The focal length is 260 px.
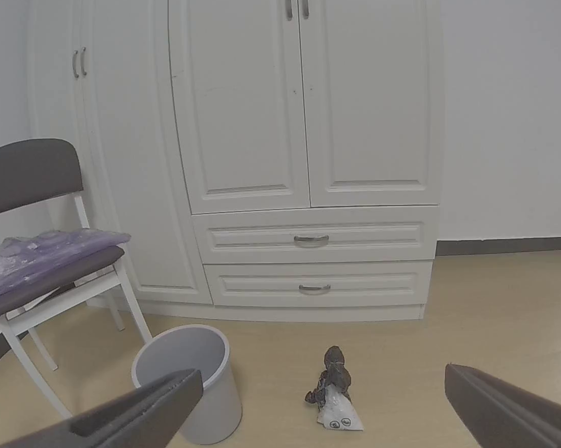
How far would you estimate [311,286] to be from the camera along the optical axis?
0.881m

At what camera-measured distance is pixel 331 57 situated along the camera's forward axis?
642 mm

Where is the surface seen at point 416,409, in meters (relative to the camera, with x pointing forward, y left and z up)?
(0.523, -0.338, -0.478)

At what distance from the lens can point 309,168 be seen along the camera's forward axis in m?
0.754

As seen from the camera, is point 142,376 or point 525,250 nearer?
point 142,376

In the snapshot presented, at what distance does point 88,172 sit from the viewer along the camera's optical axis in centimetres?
91.0

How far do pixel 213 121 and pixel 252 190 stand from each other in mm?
239

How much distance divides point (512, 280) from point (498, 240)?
0.374 meters

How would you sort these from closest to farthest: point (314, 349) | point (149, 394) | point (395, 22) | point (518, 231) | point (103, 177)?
point (149, 394), point (395, 22), point (314, 349), point (103, 177), point (518, 231)

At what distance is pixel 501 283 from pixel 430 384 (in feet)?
2.436

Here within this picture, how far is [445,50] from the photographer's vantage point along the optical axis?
97.3 centimetres

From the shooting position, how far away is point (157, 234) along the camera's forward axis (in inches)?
36.78

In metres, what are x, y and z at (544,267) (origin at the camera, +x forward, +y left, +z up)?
(0.992, -1.428, -0.217)

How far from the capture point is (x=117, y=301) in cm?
111.1

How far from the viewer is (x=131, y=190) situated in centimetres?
89.6

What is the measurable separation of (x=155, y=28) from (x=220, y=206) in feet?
2.015

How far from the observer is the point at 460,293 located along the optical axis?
3.141ft

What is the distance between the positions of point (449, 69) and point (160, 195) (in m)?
1.360

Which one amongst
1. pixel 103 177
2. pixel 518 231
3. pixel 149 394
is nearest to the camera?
pixel 149 394

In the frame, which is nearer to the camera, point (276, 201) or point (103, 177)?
point (276, 201)

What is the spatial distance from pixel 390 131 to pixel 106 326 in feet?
4.435

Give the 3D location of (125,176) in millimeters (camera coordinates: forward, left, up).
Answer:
(883, 558, 172)
